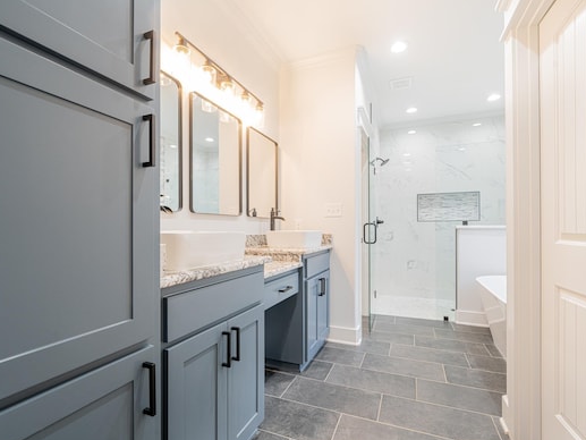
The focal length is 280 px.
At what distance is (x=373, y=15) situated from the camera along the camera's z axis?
2.15 meters

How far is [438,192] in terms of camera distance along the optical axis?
4.11 meters

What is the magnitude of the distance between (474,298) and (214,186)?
9.56ft

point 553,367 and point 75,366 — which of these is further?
point 553,367

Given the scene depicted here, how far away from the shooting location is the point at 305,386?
1.85m

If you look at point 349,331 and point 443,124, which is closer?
point 349,331

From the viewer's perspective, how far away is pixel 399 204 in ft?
14.2

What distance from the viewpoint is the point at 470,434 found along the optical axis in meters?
1.38

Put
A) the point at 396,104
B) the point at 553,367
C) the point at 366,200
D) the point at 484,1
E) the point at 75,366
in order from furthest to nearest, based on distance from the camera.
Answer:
1. the point at 396,104
2. the point at 366,200
3. the point at 484,1
4. the point at 553,367
5. the point at 75,366

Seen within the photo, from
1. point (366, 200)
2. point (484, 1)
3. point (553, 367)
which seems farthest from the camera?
point (366, 200)

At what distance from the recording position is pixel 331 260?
261 centimetres

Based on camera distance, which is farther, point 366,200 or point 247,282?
point 366,200

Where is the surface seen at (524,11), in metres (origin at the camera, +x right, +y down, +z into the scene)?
(1.03, -0.93, 1.23)

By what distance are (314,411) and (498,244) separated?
2.64 metres

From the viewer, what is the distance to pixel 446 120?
4085 mm

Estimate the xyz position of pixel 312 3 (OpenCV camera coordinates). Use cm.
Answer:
(15, -157, 206)

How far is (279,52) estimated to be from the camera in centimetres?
266

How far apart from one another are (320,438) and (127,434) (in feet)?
3.28

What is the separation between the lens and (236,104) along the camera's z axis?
2.25 meters

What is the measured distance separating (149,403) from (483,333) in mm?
3060

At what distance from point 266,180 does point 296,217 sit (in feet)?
1.52

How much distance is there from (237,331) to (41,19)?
1054mm

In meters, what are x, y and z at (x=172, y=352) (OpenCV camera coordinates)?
(-0.37, 0.41, 0.87)
